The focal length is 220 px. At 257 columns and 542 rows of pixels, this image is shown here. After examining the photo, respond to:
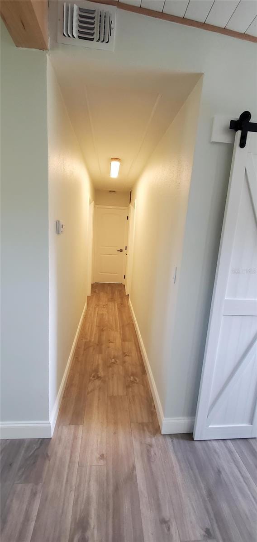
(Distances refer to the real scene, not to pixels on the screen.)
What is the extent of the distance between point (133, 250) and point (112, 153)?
1828mm

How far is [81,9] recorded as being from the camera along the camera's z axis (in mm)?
1046

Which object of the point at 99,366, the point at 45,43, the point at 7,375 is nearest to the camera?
the point at 45,43

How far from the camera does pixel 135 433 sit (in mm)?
1598

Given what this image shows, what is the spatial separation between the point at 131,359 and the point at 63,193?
1.87 meters

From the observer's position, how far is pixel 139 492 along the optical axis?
1239mm

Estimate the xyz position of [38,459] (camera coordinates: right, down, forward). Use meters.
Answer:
(-0.57, 1.19, 1.38)

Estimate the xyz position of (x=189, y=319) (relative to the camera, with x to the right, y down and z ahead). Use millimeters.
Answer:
(407, 320, 1451)

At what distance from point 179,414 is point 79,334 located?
1660mm

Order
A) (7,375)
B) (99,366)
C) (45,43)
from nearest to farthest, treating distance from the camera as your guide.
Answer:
1. (45,43)
2. (7,375)
3. (99,366)

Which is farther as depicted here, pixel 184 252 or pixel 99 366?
pixel 99 366

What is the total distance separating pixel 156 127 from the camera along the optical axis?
1.78m

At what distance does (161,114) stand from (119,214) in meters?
3.70

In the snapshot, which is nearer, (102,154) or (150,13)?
(150,13)

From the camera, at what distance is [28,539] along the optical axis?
103 cm

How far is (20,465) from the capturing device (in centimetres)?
134

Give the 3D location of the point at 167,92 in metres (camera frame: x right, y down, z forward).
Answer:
(0.24, -1.09, 1.33)

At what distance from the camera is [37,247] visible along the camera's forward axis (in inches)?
49.9

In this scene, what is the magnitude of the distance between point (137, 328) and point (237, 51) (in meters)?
2.74

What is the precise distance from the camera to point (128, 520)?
43.8 inches

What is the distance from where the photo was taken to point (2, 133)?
1152 mm

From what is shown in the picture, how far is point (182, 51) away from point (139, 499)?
7.92ft

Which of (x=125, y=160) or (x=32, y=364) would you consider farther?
(x=125, y=160)
